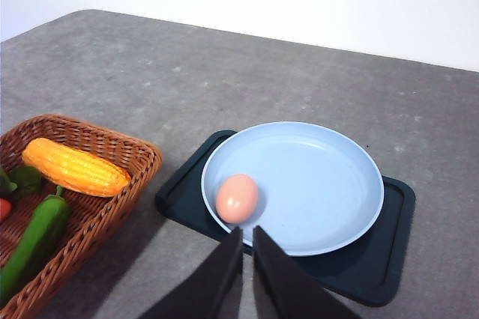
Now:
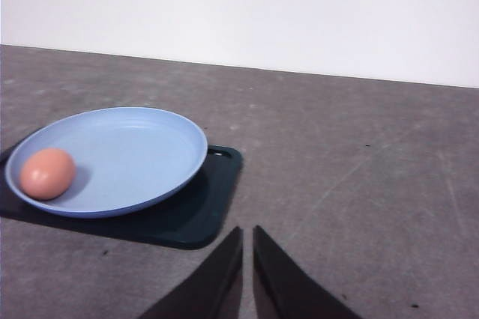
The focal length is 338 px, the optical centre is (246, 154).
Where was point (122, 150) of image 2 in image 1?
[290, 170]
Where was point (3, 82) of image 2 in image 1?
[171, 70]
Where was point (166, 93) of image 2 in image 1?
[320, 94]
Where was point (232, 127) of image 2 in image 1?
[396, 148]
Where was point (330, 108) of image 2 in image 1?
out of view
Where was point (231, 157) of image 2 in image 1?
[403, 195]
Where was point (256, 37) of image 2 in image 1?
[426, 27]
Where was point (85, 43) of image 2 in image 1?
[237, 24]
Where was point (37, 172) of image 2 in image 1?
[231, 200]
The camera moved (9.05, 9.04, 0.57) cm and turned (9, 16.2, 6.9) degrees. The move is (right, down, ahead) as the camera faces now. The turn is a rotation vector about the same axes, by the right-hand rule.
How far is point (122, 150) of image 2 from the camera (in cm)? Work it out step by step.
Match in image 1: (290, 170)
Lens distortion: small
Without the rotation = (290, 170) rotated by (-9, -16.2, -6.9) degrees = (199, 225)
Parallax in x = 199 - 122 = 77 px
Pixels from centre = 199 - 246 = -47 px
Depth = (focal length * move right - pixels from centre * move ahead) / parallax = (338 * 9.05 - (-47) * 0.57) / 77 = (3058.9 - (-26.79)) / 77 = 3085.69 / 77 = 40.1 cm
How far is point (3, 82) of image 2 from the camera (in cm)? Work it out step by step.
Match in image 1: (171, 70)
Lens distortion: small
Without the rotation = (171, 70) rotated by (-9, -16.2, -6.9) degrees = (57, 135)
Parallax in x = 57 - 3 = 54 px
Pixels from centre = 57 - 246 = -189 px
Depth = (focal length * move right - pixels from centre * move ahead) / parallax = (338 * 9.05 - (-189) * 0.57) / 54 = (3058.9 - (-107.73)) / 54 = 3166.63 / 54 = 58.6 cm
